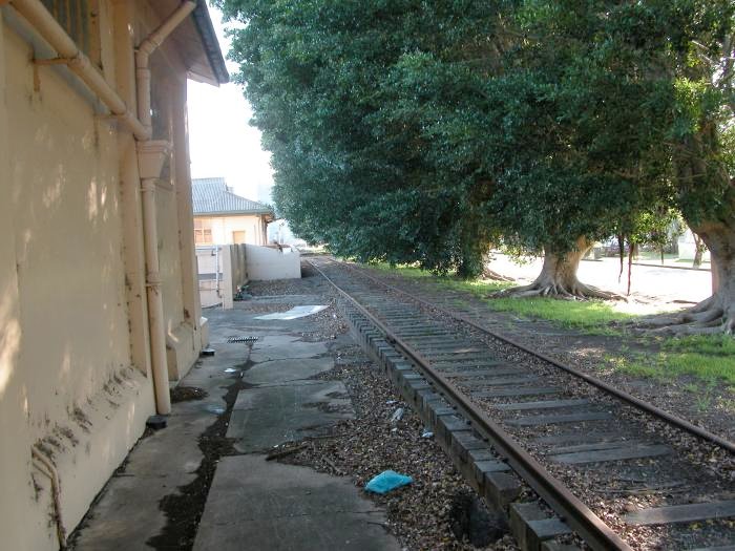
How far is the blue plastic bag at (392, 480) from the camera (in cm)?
472.3
